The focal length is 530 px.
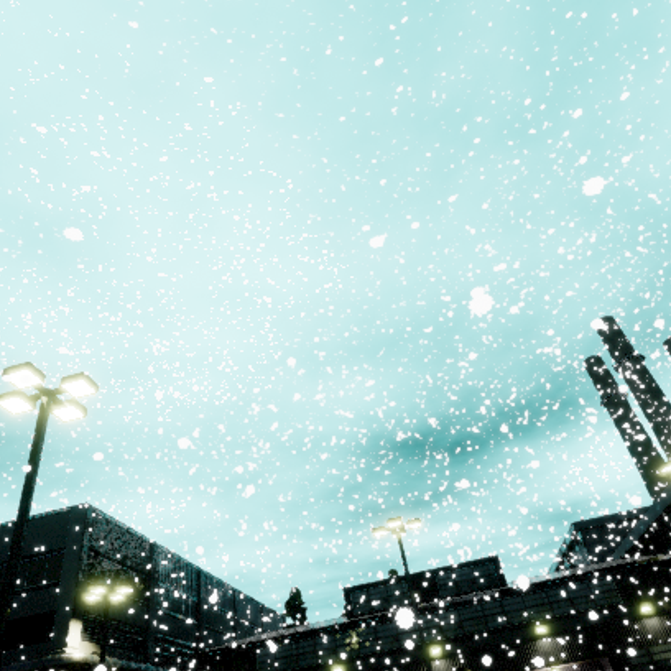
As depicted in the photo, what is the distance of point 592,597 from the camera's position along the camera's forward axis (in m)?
28.4

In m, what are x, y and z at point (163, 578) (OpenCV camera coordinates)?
(-12.36, 17.51, 36.84)

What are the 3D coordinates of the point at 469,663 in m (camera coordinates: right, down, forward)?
(7.66, 18.94, 29.68)

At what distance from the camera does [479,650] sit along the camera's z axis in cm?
2998

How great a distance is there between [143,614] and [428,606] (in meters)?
18.2

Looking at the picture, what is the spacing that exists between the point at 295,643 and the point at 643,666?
19.7 m

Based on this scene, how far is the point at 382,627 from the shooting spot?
1252 inches

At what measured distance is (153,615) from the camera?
111 ft

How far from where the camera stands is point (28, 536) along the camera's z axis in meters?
29.8

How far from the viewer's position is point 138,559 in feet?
113

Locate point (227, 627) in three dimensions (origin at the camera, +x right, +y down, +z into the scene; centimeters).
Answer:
(-962, 2610, 4564)

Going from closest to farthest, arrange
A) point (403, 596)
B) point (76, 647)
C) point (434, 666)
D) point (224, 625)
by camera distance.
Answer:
1. point (76, 647)
2. point (434, 666)
3. point (403, 596)
4. point (224, 625)

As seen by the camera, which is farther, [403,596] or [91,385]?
[403,596]

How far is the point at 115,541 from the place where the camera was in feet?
106

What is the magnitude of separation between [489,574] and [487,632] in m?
5.01

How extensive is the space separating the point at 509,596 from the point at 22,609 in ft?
90.3

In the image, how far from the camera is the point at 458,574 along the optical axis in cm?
3545

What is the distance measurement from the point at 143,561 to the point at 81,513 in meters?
7.37

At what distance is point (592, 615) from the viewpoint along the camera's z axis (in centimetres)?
1053

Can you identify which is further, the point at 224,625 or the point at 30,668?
the point at 224,625

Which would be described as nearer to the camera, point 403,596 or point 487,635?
point 487,635

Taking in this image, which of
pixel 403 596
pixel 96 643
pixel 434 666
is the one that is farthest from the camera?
pixel 403 596

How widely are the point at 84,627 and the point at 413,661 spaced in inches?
732
